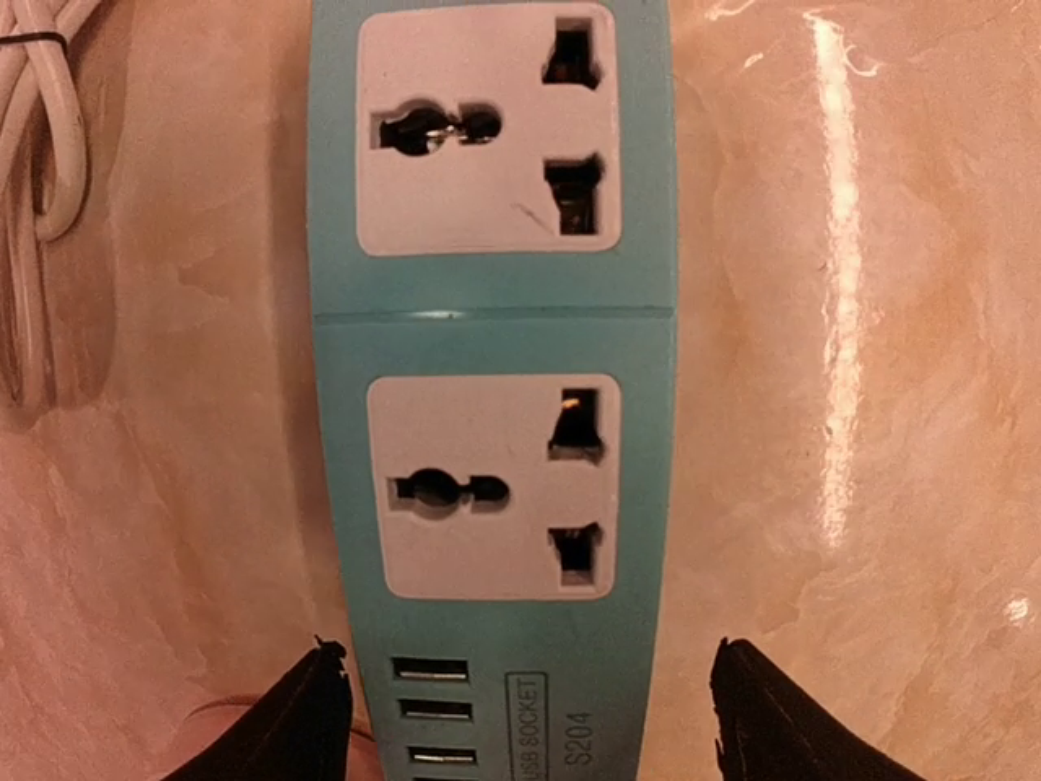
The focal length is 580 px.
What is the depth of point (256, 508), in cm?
11.5
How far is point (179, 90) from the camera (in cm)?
9.6
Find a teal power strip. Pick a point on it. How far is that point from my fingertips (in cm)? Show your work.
Where the fingertips would meet: pixel (529, 676), depth ≈ 9.4 cm
Teal power strip: pixel (495, 326), depth ≈ 7.1 cm
Ahead = object depth - fingertip depth = 7.1 - 9.4 = -2.3 cm
Right of the fingertips ≈ -0.5 cm
Down from the fingertips ≈ -5.9 cm
Straight-line distance = √(ahead² + right² + down²) = √((-2.3)² + (-0.5)² + (-5.9)²) = 6.4 cm
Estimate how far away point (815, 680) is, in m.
0.119
